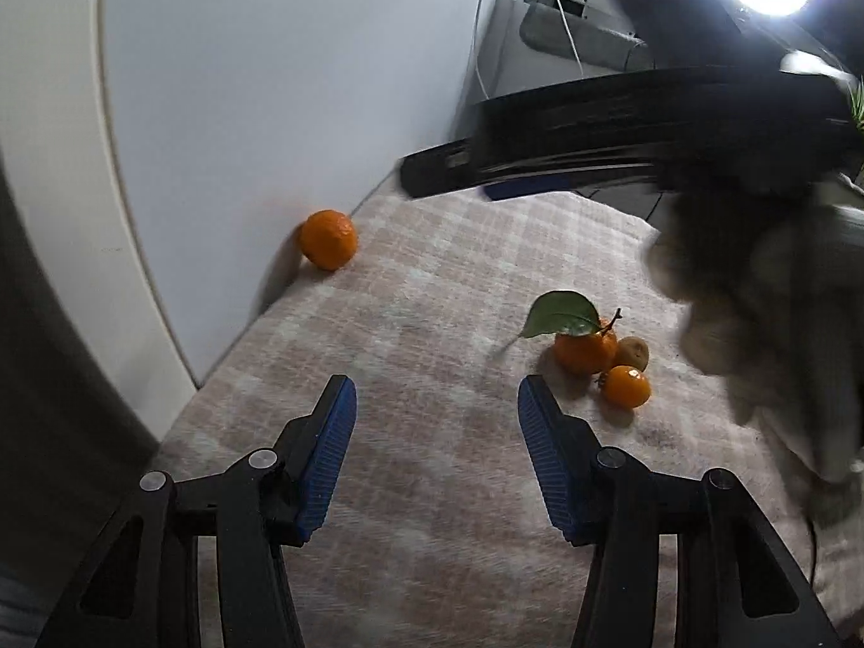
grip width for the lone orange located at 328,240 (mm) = 38
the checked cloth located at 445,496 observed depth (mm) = 150
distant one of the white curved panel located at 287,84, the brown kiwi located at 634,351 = brown kiwi
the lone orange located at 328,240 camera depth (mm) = 234
